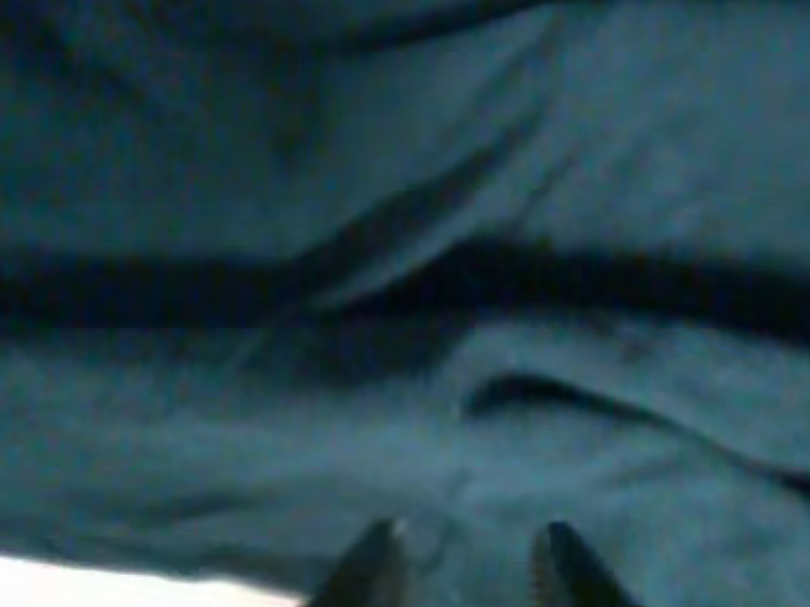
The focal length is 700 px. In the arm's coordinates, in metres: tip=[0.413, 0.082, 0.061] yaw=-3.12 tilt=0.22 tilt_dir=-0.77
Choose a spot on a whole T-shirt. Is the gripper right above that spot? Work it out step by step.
Whole T-shirt: pixel (482, 225)
Going straight down, the gripper lands at: (512, 385)
Offset right in the picture ≈ -0.008 m
Offset up in the picture ≈ 0.034 m
Picture right, in the arm's axes = (cos(yaw), sin(yaw)) = (cos(-3.12), sin(-3.12)) = (-1.000, -0.022)
Picture up, in the arm's axes = (-sin(yaw), cos(yaw)) = (0.022, -1.000)
Move = offset right × picture right + offset up × picture up = -0.008 × (-1.000, -0.022) + 0.034 × (0.022, -1.000) = (0.009, -0.034) m
New position = tip + move = (0.413, 0.082) + (0.009, -0.034) = (0.422, 0.048) m
Distance to move = √(0.009² + (-0.034)²) = 0.035 m
Lined up (within 0.02 m)? 0.035 ≥ 0.02, so no
